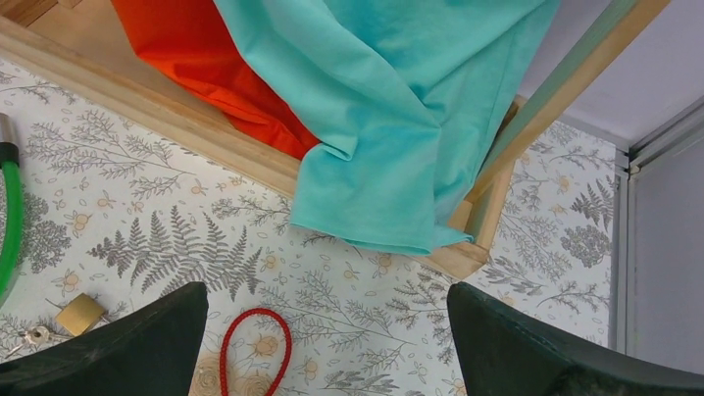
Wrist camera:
the padlock at (81, 314) approach depth from the jaw tips: 9.6 centimetres
the padlock at (81, 314) left or right of hand: Left
